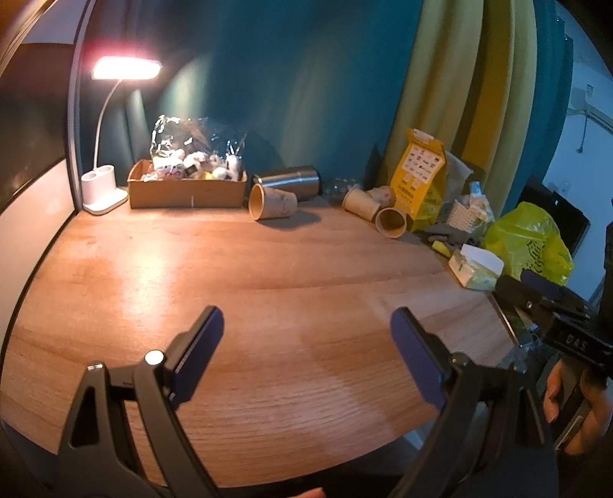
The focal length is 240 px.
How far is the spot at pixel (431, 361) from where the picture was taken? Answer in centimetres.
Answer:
About 7.1 centimetres
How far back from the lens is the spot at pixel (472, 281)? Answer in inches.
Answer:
About 16.2 inches
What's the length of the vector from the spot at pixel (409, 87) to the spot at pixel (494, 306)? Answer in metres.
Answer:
About 0.636 metres
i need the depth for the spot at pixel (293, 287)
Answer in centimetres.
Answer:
About 34.2 centimetres
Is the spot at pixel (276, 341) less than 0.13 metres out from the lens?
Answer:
No
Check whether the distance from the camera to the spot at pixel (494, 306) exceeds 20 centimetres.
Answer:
Yes
